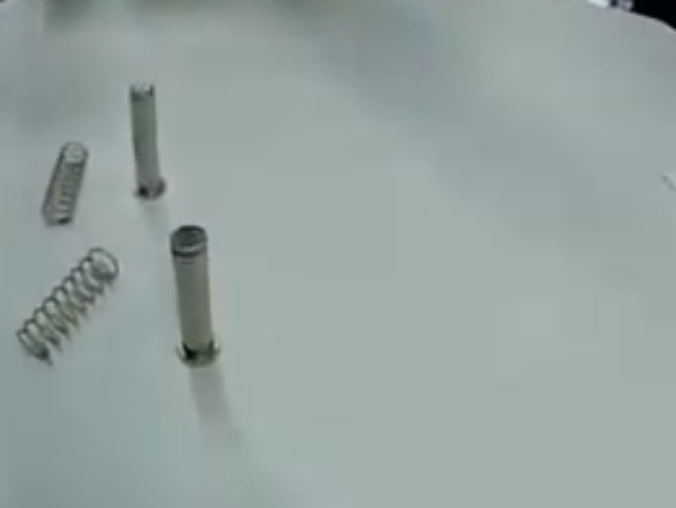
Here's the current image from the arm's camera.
Looking at this photo, is the point at (301,294) or the point at (467,460) farther from where the picture was taken?
the point at (301,294)

Find the real distance, not the image one, between the point at (446,278) and the point at (180,208).
13.1 centimeters

What's the depth to the point at (180,208)?
26.0 centimeters

What's the spatial distance between the point at (301,294) and the point at (467,460)?
9.6 centimeters

how far behind the point at (532,452), depth-wise, is the point at (630,104)?
28.6 centimeters

